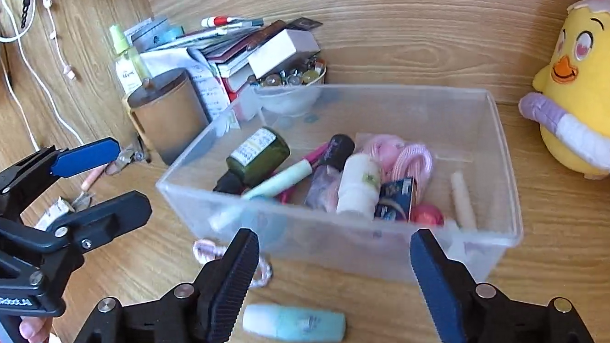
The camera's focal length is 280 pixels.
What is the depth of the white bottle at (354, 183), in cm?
20.1
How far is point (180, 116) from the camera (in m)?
0.32
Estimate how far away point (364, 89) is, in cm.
26.4
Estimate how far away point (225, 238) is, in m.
0.23
